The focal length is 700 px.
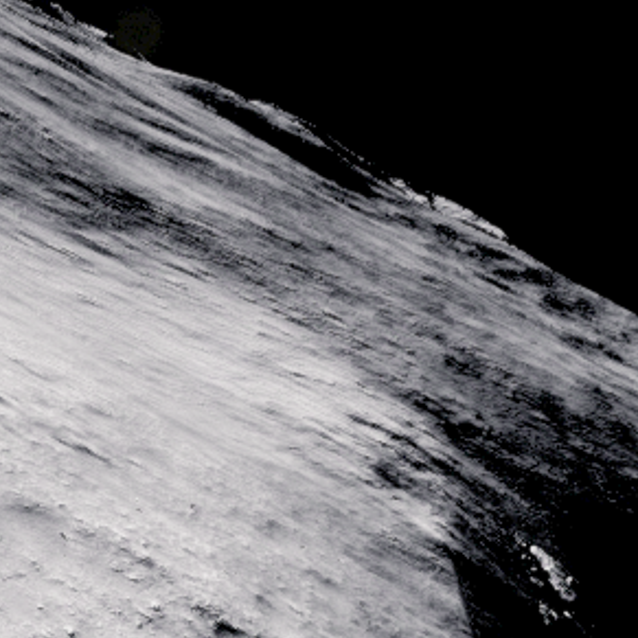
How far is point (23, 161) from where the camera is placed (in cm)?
3468

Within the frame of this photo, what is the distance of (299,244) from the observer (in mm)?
62069

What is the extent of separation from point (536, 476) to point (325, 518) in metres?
27.7

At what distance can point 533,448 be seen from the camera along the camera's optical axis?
44207 mm

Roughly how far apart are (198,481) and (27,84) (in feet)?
186

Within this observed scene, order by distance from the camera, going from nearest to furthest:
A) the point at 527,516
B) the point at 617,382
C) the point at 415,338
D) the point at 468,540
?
the point at 468,540 < the point at 527,516 < the point at 415,338 < the point at 617,382

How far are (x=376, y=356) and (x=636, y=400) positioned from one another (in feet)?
162

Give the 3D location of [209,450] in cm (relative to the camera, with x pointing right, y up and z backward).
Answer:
(-206, -229, -1322)

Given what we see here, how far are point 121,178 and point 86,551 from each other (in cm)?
4145

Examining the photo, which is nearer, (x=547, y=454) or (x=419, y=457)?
(x=419, y=457)

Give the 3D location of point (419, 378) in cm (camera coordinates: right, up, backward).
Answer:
(510, -284, -4193)

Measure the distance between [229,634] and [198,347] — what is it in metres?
16.0

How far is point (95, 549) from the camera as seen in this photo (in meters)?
7.11

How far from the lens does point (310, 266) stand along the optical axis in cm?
5548

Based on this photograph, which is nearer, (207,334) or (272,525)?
(272,525)

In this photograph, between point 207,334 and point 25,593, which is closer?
point 25,593

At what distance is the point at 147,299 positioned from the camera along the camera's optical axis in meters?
26.2

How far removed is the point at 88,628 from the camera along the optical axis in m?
5.88

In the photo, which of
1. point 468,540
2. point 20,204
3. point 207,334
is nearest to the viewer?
point 468,540

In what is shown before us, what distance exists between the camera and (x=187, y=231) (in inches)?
1669

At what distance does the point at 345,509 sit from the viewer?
15795 mm

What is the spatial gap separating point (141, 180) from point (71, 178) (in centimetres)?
1127

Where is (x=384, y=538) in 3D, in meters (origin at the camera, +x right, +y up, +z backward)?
(1.11, -4.21, -15.87)
